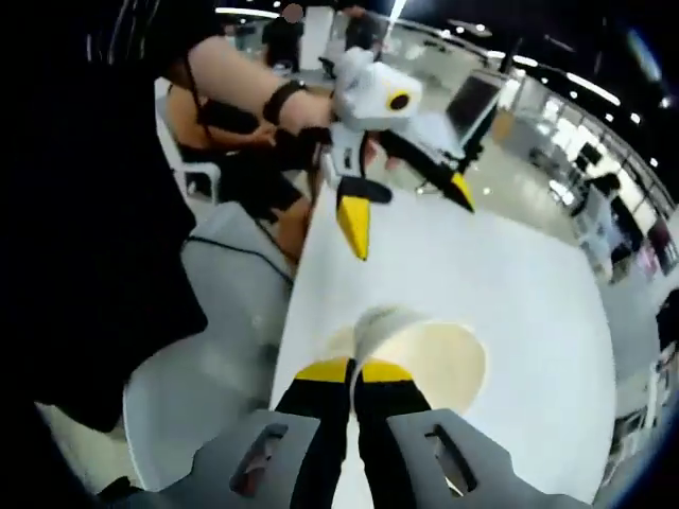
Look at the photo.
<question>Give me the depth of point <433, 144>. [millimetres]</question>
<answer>453 mm</answer>
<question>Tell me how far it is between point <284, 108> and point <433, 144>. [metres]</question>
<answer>0.372 m</answer>
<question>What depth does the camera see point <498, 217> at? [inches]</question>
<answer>23.2 in</answer>
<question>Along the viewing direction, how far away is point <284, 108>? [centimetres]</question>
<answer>21.1 cm</answer>
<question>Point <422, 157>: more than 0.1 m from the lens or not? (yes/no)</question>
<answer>yes</answer>
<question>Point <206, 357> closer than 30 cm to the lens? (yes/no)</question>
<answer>yes</answer>
